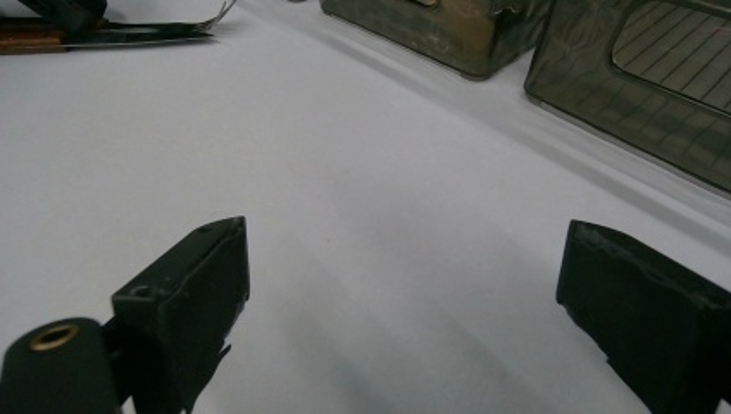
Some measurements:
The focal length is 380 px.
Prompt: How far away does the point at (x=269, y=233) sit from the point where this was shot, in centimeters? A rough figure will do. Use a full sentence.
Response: From the viewpoint of this photo, the point at (x=269, y=233) is 16 centimeters away.

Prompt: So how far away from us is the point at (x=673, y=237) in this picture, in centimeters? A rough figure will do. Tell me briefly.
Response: The depth of the point at (x=673, y=237) is 14 centimeters.

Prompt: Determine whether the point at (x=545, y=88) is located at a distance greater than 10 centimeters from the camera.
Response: yep

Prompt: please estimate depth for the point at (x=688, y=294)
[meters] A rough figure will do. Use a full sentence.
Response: Measured from the camera, the point at (x=688, y=294) is 0.06 meters away.

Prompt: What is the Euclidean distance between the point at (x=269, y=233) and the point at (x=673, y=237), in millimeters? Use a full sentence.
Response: The actual distance between the point at (x=269, y=233) and the point at (x=673, y=237) is close to 160 millimeters.

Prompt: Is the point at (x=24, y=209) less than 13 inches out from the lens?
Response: yep

